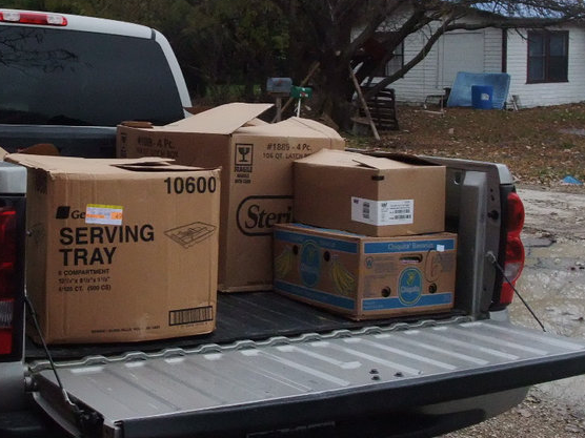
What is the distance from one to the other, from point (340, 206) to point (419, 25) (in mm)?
19458

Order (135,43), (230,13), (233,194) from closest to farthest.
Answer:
(233,194) < (135,43) < (230,13)

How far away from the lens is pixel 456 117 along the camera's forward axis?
27782mm

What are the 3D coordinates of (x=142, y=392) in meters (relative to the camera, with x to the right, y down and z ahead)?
(-0.42, 0.48, 2.77)

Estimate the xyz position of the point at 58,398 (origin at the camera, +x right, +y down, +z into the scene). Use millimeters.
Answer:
(-637, 491, 2678)

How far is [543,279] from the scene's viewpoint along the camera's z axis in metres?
8.65

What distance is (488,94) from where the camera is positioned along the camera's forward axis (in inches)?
1187

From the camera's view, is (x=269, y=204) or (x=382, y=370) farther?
(x=269, y=204)

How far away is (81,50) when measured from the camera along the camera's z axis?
15.8ft

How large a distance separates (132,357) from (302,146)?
136 centimetres

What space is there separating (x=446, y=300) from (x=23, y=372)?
67.6 inches

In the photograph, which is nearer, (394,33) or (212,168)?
(212,168)

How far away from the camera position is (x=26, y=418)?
2.75 meters

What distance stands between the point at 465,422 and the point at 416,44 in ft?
98.7

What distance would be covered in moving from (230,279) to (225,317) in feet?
1.17

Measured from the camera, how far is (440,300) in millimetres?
3867

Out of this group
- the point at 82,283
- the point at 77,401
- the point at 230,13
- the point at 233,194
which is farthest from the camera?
the point at 230,13

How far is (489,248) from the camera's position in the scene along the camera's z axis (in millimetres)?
3886

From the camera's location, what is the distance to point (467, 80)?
101 ft

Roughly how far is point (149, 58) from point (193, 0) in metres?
17.8

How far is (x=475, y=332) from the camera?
3.69 m

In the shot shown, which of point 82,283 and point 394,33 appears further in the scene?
point 394,33

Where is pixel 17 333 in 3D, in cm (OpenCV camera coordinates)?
(-79, 33, 281)
